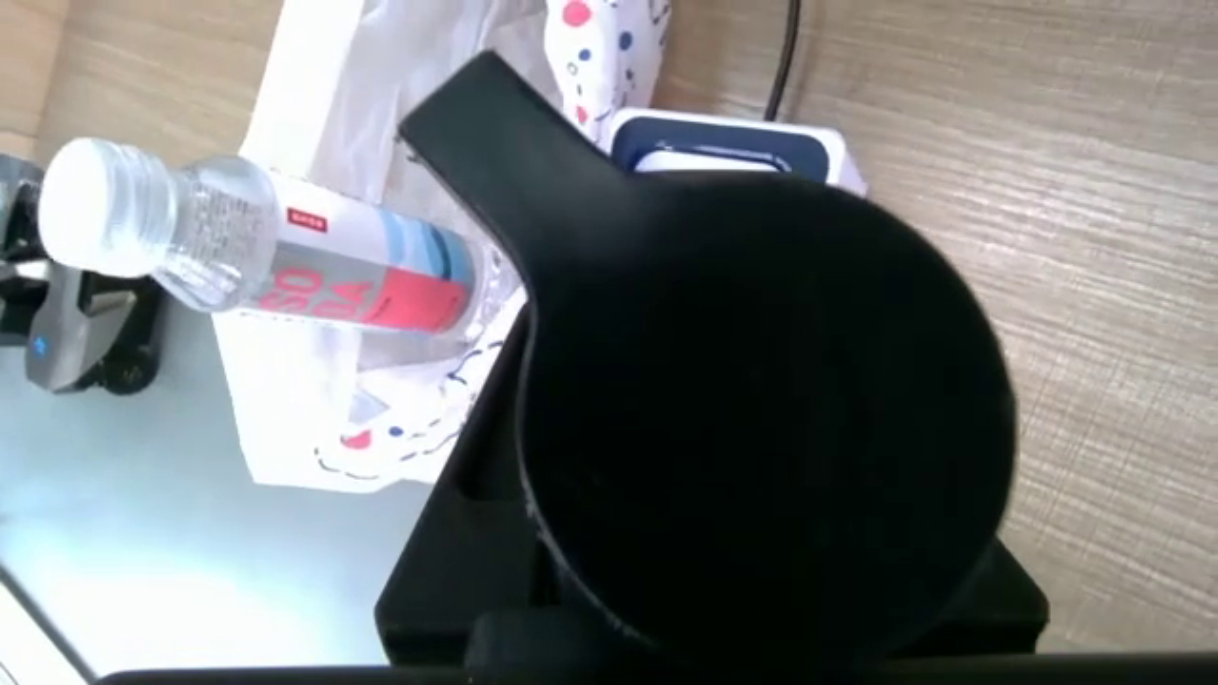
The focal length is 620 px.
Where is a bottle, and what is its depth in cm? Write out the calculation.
Pixel: (252, 240)
Edge pixels: (254, 311), (298, 181)
Span in pixels = √((298 - 254)² + (311 - 181)²) = 137 px
Physical span ≈ 4.9 cm
Depth = focal length · physical span / span in pixels = 620 · 4.9 / 137 = 22.2 cm
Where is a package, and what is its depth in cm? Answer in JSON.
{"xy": [353, 400], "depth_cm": 37.8}
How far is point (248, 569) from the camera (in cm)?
143.0
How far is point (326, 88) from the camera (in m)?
0.359
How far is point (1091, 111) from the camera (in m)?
0.239
